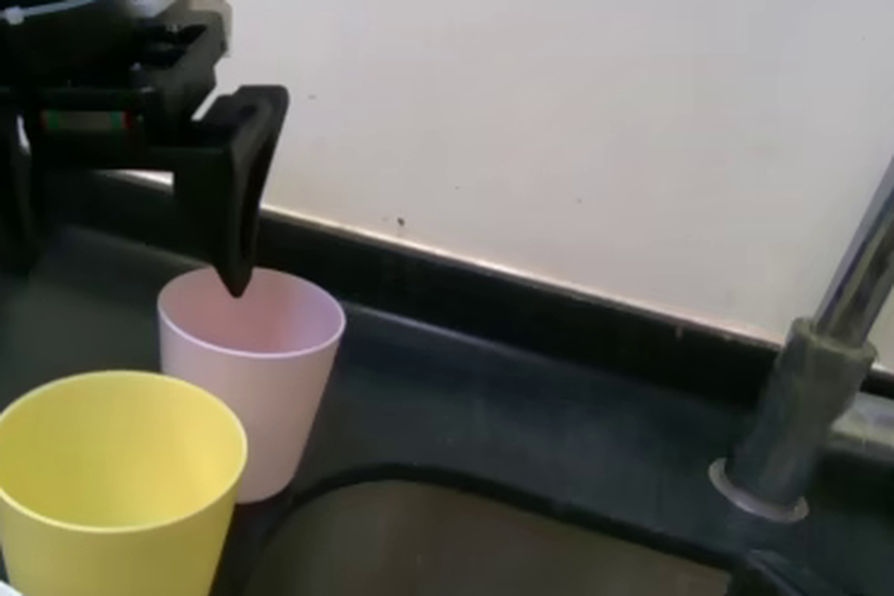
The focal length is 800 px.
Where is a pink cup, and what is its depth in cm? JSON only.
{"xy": [255, 364], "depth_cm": 30.4}
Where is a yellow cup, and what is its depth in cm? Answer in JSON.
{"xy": [115, 449], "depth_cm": 28.2}
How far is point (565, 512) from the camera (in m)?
0.378
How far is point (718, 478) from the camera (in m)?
0.408
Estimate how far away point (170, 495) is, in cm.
28.6
